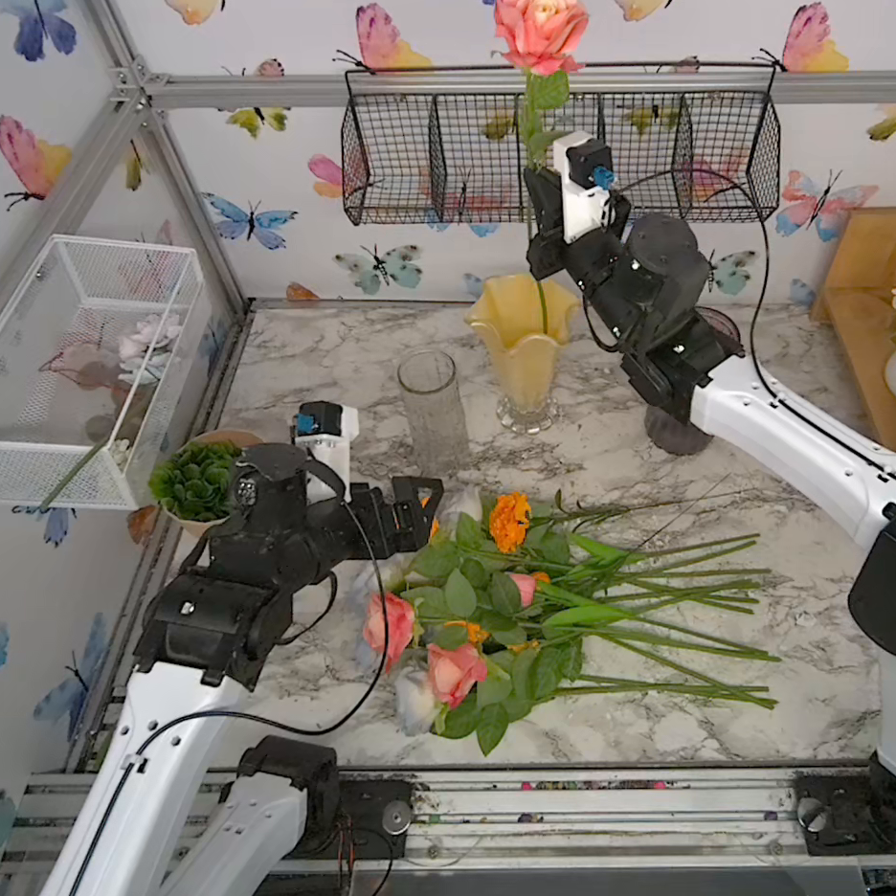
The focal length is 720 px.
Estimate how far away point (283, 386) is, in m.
1.131
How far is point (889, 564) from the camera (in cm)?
48.9
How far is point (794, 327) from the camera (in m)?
1.206
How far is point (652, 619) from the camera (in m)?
0.889
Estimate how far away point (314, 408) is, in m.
0.645
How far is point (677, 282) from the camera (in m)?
0.567
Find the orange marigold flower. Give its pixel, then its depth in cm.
(510, 515), 88.0 cm
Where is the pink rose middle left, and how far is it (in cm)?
(392, 621), 76.8 cm
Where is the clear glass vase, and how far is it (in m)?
(428, 377), 0.955 m
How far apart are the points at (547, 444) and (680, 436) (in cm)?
19.4
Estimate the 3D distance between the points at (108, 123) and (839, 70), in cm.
94.2
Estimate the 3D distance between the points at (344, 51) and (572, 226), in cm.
50.4
